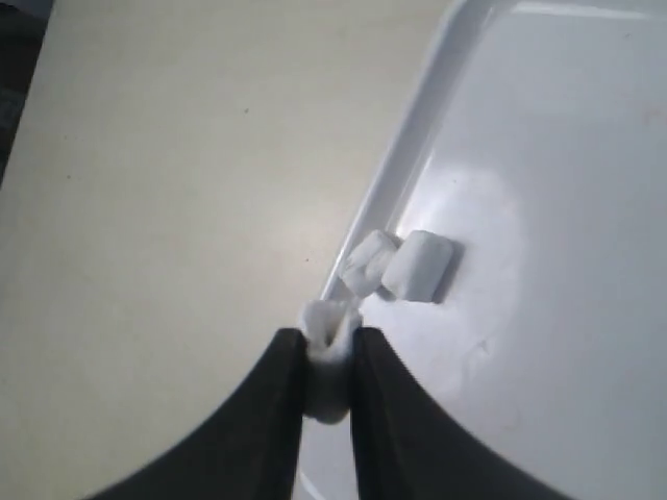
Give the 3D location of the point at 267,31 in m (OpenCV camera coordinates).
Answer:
(-0.041, -0.124, 0.325)

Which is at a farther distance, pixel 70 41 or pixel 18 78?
pixel 18 78

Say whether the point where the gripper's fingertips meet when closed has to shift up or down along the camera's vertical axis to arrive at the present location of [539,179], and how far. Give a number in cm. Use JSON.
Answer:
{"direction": "up", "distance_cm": 5.0}

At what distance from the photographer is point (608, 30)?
0.183m

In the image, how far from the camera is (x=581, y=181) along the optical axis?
7.08 inches

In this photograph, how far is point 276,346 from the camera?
0.105 metres

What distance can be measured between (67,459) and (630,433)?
395 millimetres

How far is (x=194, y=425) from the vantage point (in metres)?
0.301

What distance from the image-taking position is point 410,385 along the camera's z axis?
0.090 meters

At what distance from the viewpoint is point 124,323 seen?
377 millimetres

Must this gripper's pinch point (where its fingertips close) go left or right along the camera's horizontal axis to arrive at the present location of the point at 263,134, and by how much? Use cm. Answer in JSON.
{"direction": "left", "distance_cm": 4.1}

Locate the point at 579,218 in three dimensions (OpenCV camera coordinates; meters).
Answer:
(0.085, -0.003, 0.178)

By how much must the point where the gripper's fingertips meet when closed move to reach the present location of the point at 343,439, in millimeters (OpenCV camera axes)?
(5, 61, 107)

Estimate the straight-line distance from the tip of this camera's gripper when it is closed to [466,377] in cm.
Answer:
9.4

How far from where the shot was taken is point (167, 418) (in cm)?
32.1

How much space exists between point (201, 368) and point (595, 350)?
21.9 centimetres

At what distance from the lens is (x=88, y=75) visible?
1.689 feet

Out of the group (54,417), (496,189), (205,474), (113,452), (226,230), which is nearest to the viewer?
(205,474)

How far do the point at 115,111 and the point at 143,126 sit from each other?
6.2 cm

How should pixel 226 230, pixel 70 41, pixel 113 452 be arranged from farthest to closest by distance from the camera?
1. pixel 70 41
2. pixel 113 452
3. pixel 226 230

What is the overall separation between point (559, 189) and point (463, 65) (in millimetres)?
71

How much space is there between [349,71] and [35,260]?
1.341 ft

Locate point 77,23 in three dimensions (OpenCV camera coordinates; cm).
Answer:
(-27.8, -22.3, 56.6)

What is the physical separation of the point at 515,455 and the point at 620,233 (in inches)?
3.26

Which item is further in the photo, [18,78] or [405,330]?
[18,78]

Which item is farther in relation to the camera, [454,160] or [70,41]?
[70,41]

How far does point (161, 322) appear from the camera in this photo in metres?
0.346
